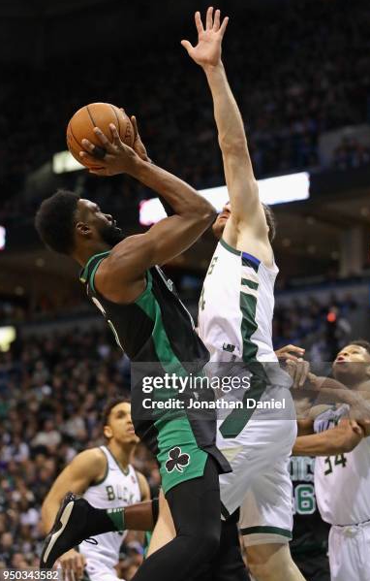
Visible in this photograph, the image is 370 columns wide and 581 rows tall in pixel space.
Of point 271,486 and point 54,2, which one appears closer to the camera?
point 271,486

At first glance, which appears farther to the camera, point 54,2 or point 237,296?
point 54,2

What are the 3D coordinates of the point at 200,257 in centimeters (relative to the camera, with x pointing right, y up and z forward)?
(43, 95, 2688)

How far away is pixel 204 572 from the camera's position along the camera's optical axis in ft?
15.6

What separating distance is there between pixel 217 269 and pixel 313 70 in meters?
21.5

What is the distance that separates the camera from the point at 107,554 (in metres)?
6.88

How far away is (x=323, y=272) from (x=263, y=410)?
23.3m

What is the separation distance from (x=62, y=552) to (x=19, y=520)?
8606mm

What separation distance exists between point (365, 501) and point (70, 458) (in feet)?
34.2

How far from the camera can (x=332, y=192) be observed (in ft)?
69.9

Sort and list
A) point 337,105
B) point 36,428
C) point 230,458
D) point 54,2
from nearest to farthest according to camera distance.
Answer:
1. point 230,458
2. point 36,428
3. point 337,105
4. point 54,2

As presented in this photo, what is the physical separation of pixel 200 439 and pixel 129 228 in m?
19.7

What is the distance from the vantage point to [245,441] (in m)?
4.55

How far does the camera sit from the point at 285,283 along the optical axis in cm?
2228

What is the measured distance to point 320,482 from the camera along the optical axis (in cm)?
608

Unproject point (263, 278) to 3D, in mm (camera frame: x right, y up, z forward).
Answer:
(411, 61, 4868)

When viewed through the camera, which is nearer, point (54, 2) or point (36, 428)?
point (36, 428)

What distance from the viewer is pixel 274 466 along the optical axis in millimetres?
4694

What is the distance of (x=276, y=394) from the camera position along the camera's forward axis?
4.69 metres

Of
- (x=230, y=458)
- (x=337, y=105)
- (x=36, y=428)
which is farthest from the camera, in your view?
(x=337, y=105)

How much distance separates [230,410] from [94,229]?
1.11m

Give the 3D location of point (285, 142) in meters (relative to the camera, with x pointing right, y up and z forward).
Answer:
(2.44, 3.60, 22.73)

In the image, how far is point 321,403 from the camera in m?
5.39
